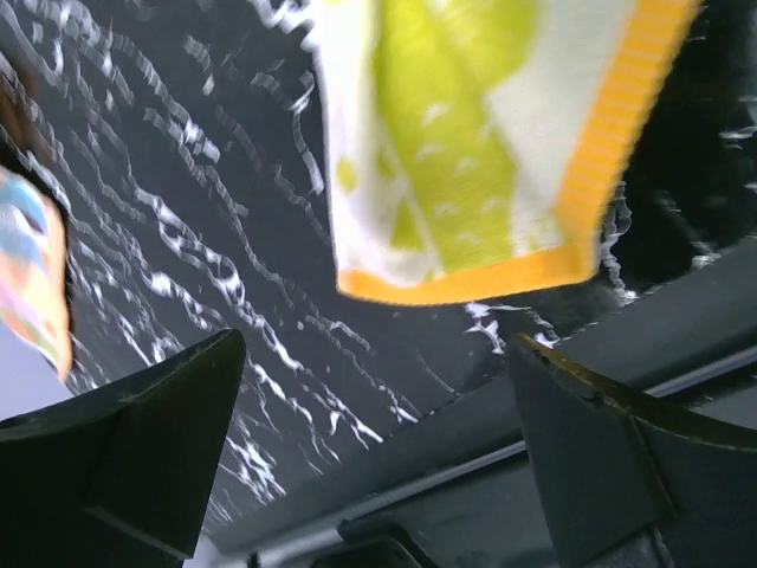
the whole yellow towel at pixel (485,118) sideways correction = Right: 3.8 centimetres.
remaining gripper advance to the whole yellow towel = 6.6 centimetres.
